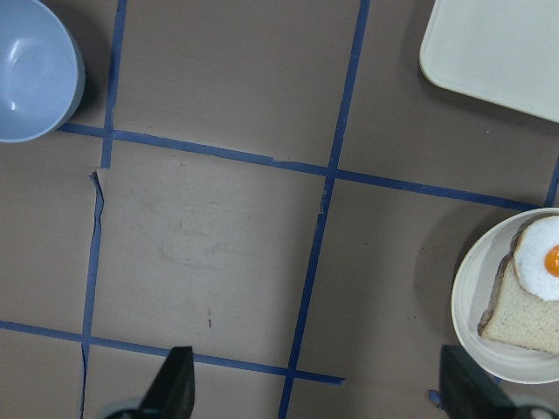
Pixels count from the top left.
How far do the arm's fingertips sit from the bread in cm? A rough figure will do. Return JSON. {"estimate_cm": 38}
